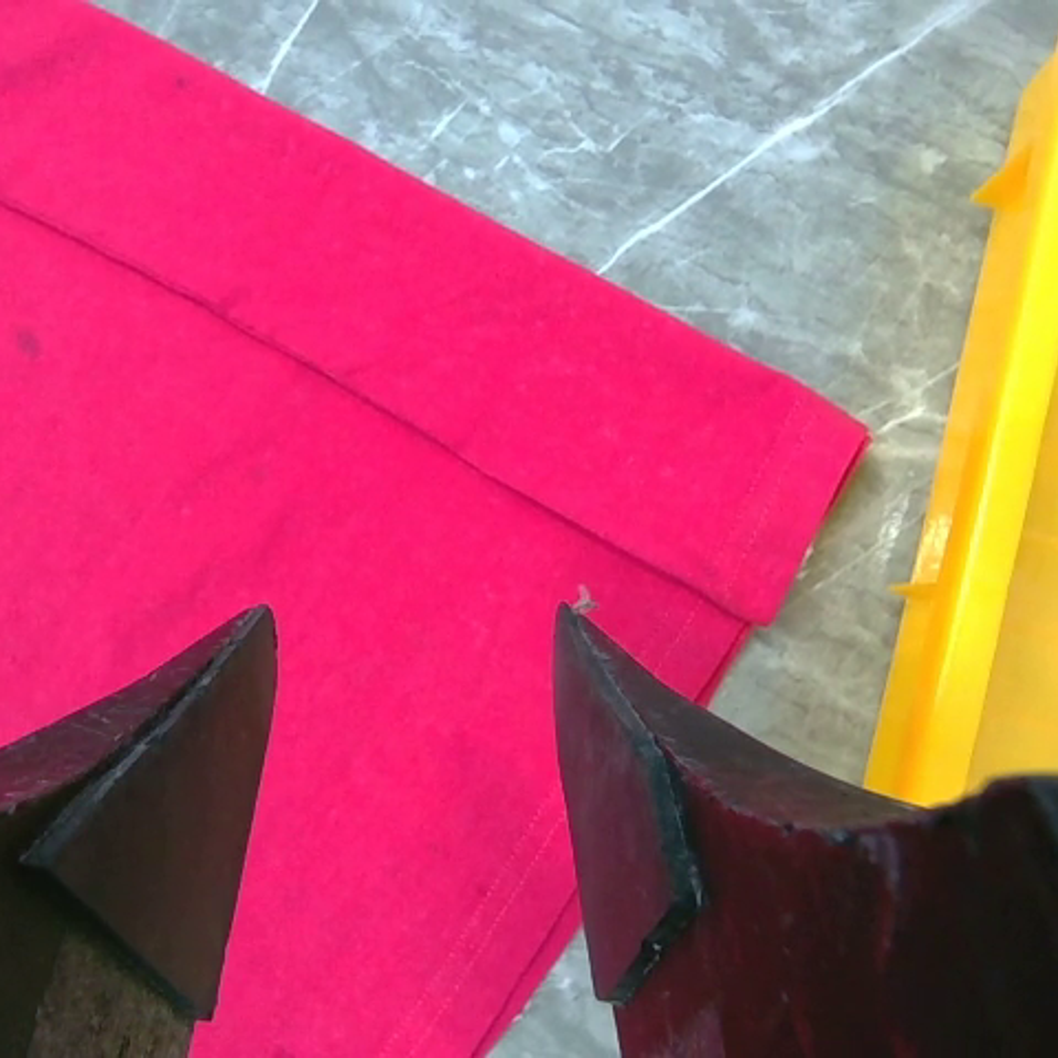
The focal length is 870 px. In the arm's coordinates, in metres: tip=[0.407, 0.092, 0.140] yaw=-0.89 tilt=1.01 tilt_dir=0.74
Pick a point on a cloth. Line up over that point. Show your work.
Cloth: pixel (106, 362)
Spot straight below the gripper: (463, 635)
Error right in the picture ≈ -0.122 m
Error up in the picture ≈ 0.091 m
Picture right, in the arm's axes = (cos(yaw), sin(yaw)) = (cos(-0.89), sin(-0.89)) = (0.629, -0.777)
Picture up, in the arm's axes = (-sin(yaw), cos(yaw)) = (0.777, 0.629)
Move = error right × picture right + error up × picture up = -0.122 × (0.629, -0.777) + 0.091 × (0.777, 0.629) = (-0.006, 0.152) m
Goal = tip + move = (0.407, 0.092) + (-0.006, 0.152) = (0.401, 0.244) m
Length of the move = √((-0.006)² + 0.152²) = 0.152 m
Lined up already (within 0.02 m)? 0.152 ≥ 0.02, so no
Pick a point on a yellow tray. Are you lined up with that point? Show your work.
Yellow tray: pixel (1008, 677)
Spot straight below the gripper: (463, 635)
Error right in the picture ≈ 0.163 m
Error up in the picture ≈ -0.013 m
Picture right, in the arm's axes = (cos(yaw), sin(yaw)) = (cos(-0.89), sin(-0.89)) = (0.629, -0.777)
Picture up, in the arm's axes = (-sin(yaw), cos(yaw)) = (0.777, 0.629)
Move = error right × picture right + error up × picture up = 0.163 × (0.629, -0.777) + (-0.013) × (0.777, 0.629) = (0.092, -0.135) m
Goal = tip + move = (0.407, 0.092) + (0.092, -0.135) = (0.499, -0.043) m
Length of the move = √(0.092² + (-0.135)²) = 0.163 m
Lined up (within 0.02 m)? 0.163 ≥ 0.02, so no
